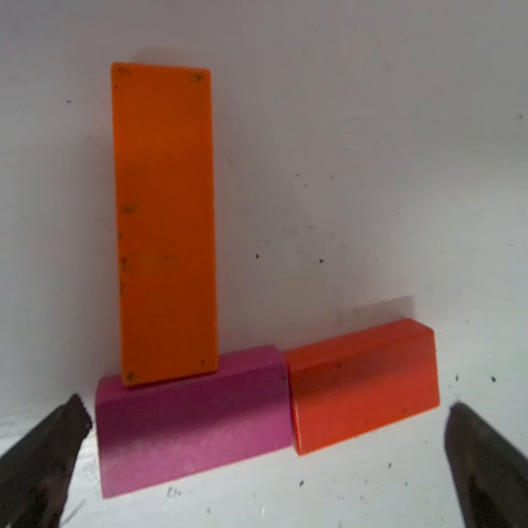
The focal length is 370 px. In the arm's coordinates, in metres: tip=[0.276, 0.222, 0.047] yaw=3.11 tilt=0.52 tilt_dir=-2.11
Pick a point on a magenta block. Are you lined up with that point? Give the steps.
Magenta block: pixel (191, 417)
Going straight down, the gripper lands at: (236, 379)
Offset right in the image ≈ -0.014 m
Offset up in the image ≈ -0.009 m
Image right, in the arm's axes = (cos(yaw), sin(yaw)) = (cos(3.11), sin(3.11)) = (-1.000, 0.032)
Image up, in the arm's axes = (-sin(yaw), cos(yaw)) = (-0.032, -1.000)
Move = offset right * image right + offset up * image up = -0.014 * (-1.000, 0.032) + (-0.009) * (-0.032, -1.000) = (0.014, 0.009) m
Target = tip + move = (0.276, 0.222) + (0.014, 0.009) = (0.290, 0.231) m
Distance to move = sqrt(0.014^2 + 0.009^2) = 0.017 m
Lined up (within 0.02 m)? 0.017 < 0.02, so yes
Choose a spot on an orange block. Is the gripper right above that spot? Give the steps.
Orange block: pixel (167, 224)
Going straight down, the gripper lands at: (236, 379)
Offset right in the image ≈ -0.022 m
Offset up in the image ≈ 0.047 m
Image right, in the arm's axes = (cos(yaw), sin(yaw)) = (cos(3.11), sin(3.11)) = (-1.000, 0.032)
Image up, in the arm's axes = (-sin(yaw), cos(yaw)) = (-0.032, -1.000)
Move = offset right * image right + offset up * image up = -0.022 * (-1.000, 0.032) + 0.047 * (-0.032, -1.000) = (0.020, -0.048) m
Target = tip + move = (0.276, 0.222) + (0.020, -0.048) = (0.296, 0.174) m
Distance to move = sqrt(0.020^2 + (-0.048)^2) = 0.052 m
Lined up (within 0.02 m)? 0.052 >= 0.02, so no
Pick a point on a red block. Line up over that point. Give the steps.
Red block: pixel (361, 382)
Going straight down, the gripper lands at: (236, 379)
Offset right in the image ≈ 0.046 m
Offset up in the image ≈ -0.006 m
Image right, in the arm's axes = (cos(yaw), sin(yaw)) = (cos(3.11), sin(3.11)) = (-1.000, 0.032)
Image up, in the arm's axes = (-sin(yaw), cos(yaw)) = (-0.032, -1.000)
Move = offset right * image right + offset up * image up = 0.046 * (-1.000, 0.032) + (-0.006) * (-0.032, -1.000) = (-0.046, 0.007) m
Target = tip + move = (0.276, 0.222) + (-0.046, 0.007) = (0.230, 0.229) m
Distance to move = sqrt((-0.046)^2 + 0.007^2) = 0.047 m
Lined up before moving (within 0.02 m)? 0.047 >= 0.02, so no
